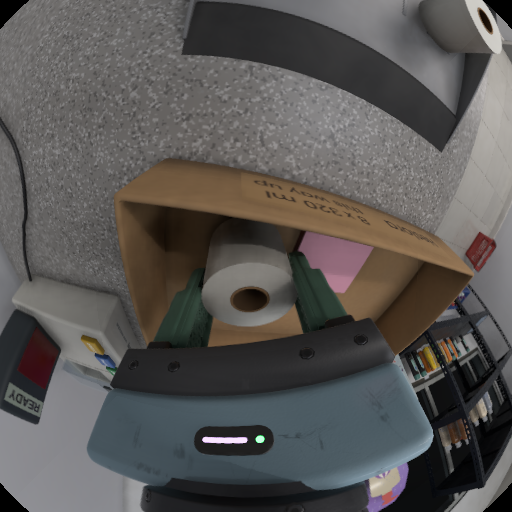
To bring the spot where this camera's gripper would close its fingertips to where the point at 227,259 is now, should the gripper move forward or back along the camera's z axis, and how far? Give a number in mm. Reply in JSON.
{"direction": "back", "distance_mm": 39}

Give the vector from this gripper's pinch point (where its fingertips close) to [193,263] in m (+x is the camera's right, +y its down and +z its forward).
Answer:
(-0.053, -0.008, 0.032)

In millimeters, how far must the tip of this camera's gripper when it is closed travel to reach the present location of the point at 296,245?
52

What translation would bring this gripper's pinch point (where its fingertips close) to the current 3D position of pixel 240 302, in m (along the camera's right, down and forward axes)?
(-0.006, 0.016, -0.017)

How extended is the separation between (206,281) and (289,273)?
4.8 centimetres

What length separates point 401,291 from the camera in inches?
9.59

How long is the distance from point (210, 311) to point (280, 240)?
2.75 inches

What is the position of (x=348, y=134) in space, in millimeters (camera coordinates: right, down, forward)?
(70, -92, 127)

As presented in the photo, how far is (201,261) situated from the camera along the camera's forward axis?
184 mm

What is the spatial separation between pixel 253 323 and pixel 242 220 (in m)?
0.07

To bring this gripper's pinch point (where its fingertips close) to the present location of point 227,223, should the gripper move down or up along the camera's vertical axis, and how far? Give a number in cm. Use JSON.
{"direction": "up", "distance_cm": 3.9}

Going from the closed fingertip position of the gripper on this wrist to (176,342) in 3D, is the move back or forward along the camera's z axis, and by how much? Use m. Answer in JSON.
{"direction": "back", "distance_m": 0.071}

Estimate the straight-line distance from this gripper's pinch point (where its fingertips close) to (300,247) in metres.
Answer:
0.05

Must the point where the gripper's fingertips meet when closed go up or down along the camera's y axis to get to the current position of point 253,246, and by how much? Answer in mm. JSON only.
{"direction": "up", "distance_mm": 21}

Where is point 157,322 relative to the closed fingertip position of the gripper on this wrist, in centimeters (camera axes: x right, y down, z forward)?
(-8.8, 4.7, 1.9)

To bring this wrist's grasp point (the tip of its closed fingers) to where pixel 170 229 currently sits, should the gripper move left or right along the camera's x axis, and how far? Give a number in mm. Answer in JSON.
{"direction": "left", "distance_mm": 67}

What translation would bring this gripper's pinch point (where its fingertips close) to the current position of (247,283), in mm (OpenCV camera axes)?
(0, 1, -36)

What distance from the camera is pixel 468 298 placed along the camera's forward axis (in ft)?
5.50

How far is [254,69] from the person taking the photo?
9.6 centimetres

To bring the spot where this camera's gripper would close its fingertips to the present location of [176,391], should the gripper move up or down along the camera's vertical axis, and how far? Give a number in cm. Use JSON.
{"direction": "down", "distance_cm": 2.5}
